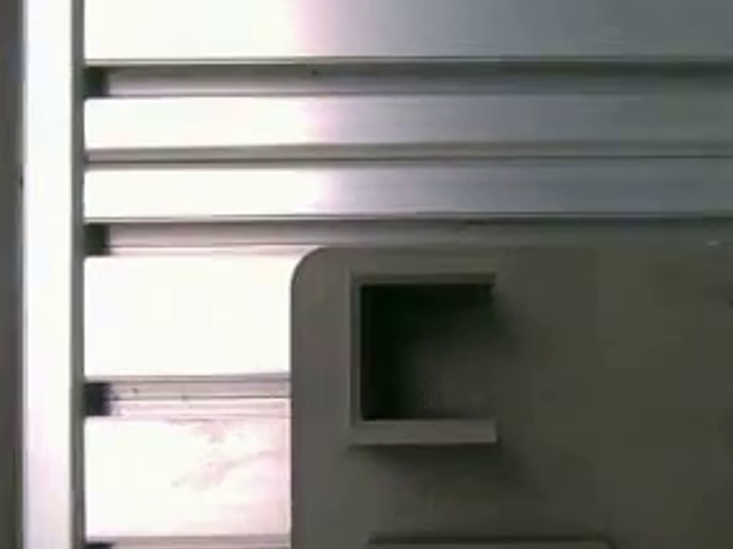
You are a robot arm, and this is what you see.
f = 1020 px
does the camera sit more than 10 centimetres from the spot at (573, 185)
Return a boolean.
True
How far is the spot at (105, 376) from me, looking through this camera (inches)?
10.1 inches
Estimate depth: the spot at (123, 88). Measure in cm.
26.9 centimetres
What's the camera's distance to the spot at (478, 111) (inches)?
10.3 inches
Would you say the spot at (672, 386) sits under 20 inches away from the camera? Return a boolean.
True
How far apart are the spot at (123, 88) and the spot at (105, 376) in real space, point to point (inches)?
2.9 inches
